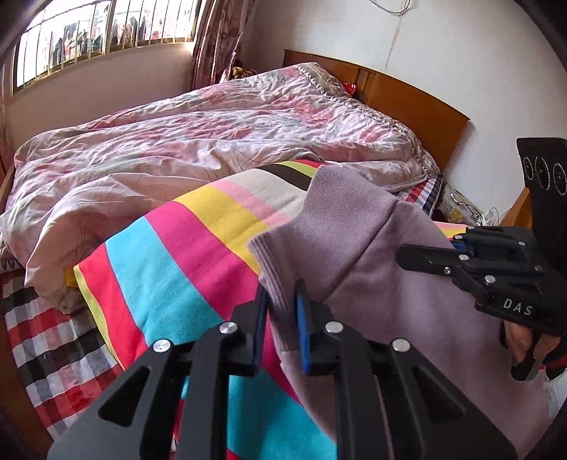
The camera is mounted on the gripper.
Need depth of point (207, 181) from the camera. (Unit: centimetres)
Roughly 44cm.
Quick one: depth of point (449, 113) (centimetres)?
Roughly 92cm.
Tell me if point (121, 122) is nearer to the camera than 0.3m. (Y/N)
N.
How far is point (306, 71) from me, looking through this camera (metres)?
Roughly 1.18m.
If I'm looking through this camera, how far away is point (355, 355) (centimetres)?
Roughly 6cm.
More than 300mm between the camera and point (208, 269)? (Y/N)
N.
